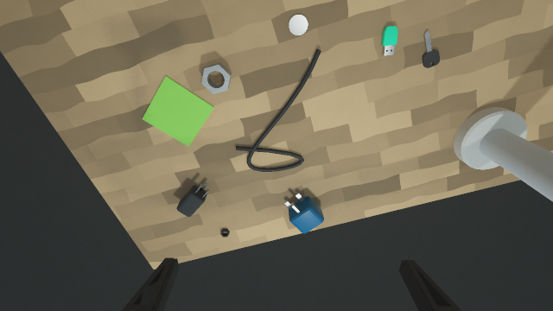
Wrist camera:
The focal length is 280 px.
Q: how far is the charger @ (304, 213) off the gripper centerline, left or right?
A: 1.5 inches right
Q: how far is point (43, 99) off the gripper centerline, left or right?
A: 12.1 inches left
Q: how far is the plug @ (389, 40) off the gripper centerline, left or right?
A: 5.2 inches right
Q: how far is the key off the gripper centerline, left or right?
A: 7.4 inches right
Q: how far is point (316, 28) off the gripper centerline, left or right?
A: 1.7 inches right
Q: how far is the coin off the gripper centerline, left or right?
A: 0.9 inches right
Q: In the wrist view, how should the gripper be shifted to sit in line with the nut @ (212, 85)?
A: 3.3 inches left and 1.3 inches up
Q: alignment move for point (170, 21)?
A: 5.0 inches left and 4.2 inches up
